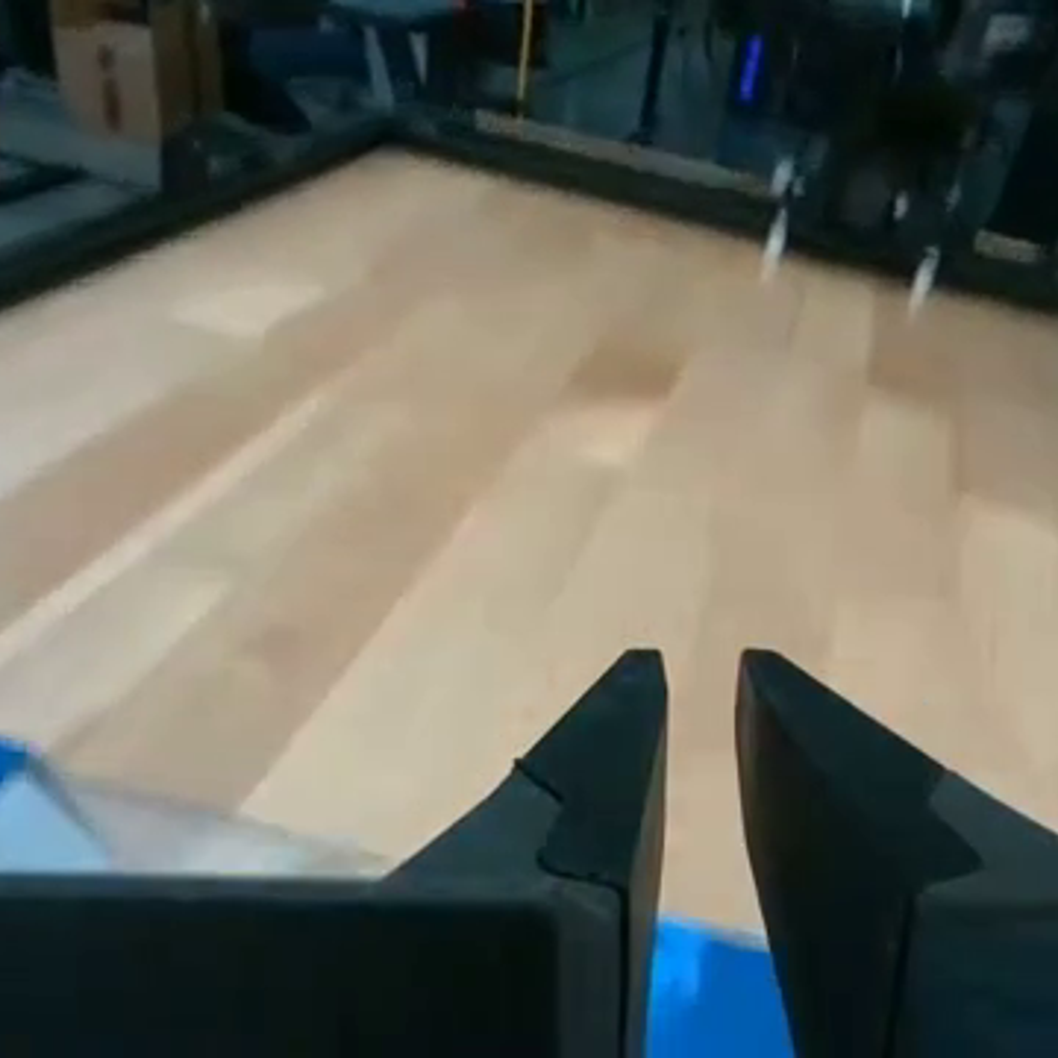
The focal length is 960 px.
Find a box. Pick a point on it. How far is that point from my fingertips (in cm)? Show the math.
Where the fingertips would meet: at (689, 706), depth ≈ 11.0 cm
Box: at (139, 48), depth ≈ 333.8 cm
Forward = object depth - fingertip depth = 333.8 - 11.0 = 322.8 cm
Right of the fingertips ≈ -164.5 cm
Down from the fingertips ≈ -176.0 cm
Total distance = sqrt(forward^2 + right^2 + down^2) = sqrt(322.8^2 + (-164.5)^2 + (-176.0)^2) = 402.8 cm
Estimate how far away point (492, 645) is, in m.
0.308
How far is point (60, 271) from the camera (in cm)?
46.3
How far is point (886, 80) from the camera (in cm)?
61.9
